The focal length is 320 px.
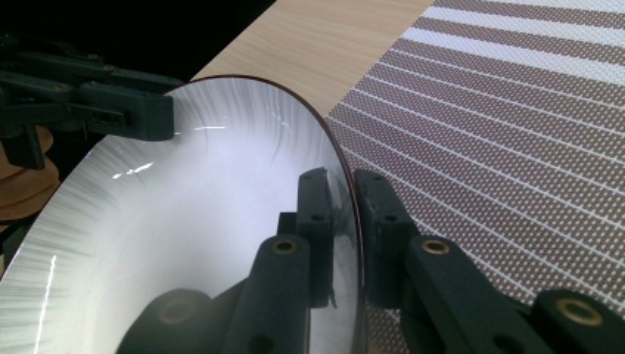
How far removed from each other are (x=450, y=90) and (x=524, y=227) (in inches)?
3.30

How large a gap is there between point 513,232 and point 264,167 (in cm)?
11.2

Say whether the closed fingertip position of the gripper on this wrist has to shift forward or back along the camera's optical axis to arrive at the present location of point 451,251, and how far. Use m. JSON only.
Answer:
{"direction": "back", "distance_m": 0.047}

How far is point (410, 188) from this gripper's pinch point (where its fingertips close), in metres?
0.056

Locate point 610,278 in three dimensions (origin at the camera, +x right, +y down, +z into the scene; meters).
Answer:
(0.100, 0.034, 0.106)

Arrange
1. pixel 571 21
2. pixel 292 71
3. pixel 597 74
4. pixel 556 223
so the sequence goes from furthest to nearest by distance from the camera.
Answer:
pixel 292 71 → pixel 571 21 → pixel 597 74 → pixel 556 223

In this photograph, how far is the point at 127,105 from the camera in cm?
14.7

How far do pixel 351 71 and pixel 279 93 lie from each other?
98mm

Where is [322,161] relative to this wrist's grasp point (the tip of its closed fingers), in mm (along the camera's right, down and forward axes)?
(-5, -12, 9)

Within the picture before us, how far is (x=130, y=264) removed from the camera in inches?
6.93

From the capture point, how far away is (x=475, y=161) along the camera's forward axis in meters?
0.147

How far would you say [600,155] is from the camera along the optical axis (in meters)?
0.128

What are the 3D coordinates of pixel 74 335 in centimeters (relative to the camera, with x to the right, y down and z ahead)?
(-11.9, 8.0, 16.0)

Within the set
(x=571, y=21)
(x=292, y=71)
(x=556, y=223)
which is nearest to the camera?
(x=556, y=223)

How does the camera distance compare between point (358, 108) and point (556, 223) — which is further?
point (358, 108)

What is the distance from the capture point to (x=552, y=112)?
14.5cm

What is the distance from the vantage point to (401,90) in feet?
0.618

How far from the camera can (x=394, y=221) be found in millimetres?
73

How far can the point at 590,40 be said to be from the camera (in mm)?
157

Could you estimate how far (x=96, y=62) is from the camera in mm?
184

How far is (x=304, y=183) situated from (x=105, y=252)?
14.4 cm

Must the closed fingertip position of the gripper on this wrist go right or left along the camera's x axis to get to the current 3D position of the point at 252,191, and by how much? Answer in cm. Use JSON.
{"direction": "left", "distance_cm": 3.9}

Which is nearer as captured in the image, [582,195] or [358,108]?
[582,195]

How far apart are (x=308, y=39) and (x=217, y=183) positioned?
15.2 centimetres

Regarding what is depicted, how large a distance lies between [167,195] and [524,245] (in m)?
0.173

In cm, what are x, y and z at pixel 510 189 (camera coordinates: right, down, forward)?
(8.4, 0.6, 13.4)

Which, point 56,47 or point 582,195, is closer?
point 582,195
